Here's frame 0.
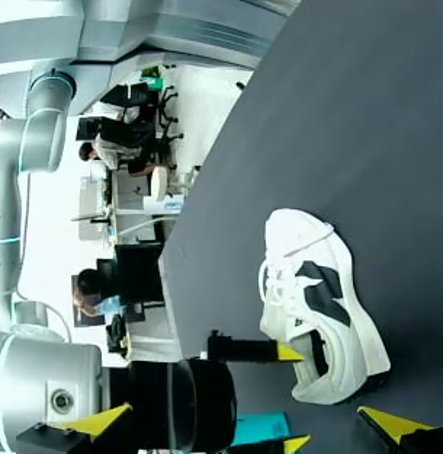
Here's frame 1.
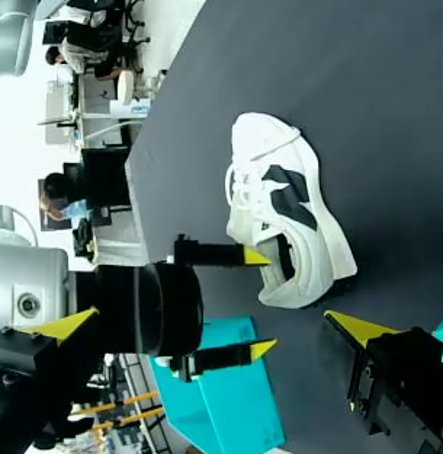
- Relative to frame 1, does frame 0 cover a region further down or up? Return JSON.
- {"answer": "up"}
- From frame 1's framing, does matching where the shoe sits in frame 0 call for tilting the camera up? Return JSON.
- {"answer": "yes"}
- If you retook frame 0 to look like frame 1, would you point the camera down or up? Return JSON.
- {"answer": "down"}
